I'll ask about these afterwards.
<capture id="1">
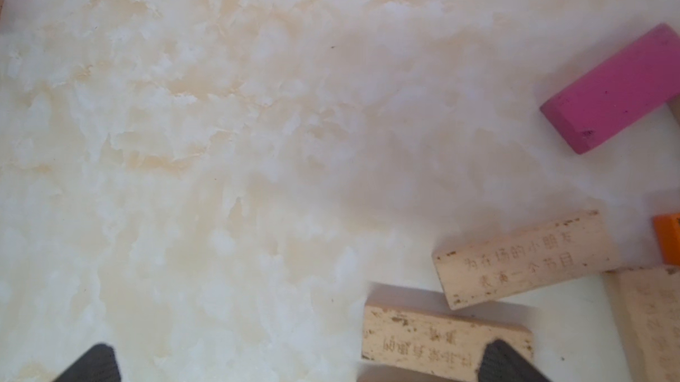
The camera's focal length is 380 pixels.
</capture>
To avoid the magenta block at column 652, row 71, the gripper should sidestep left.
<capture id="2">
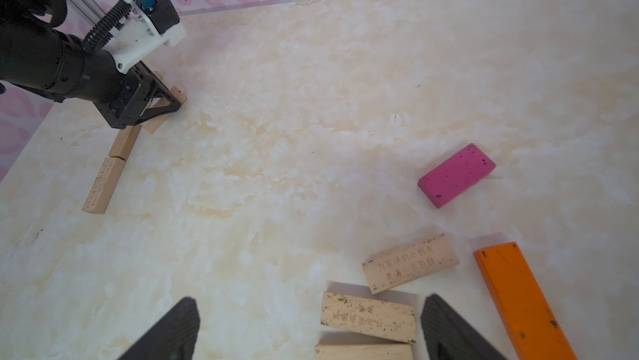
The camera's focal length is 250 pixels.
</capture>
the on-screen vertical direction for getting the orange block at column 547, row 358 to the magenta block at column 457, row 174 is up
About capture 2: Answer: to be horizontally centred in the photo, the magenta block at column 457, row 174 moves left.
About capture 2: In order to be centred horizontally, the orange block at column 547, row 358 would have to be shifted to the left.
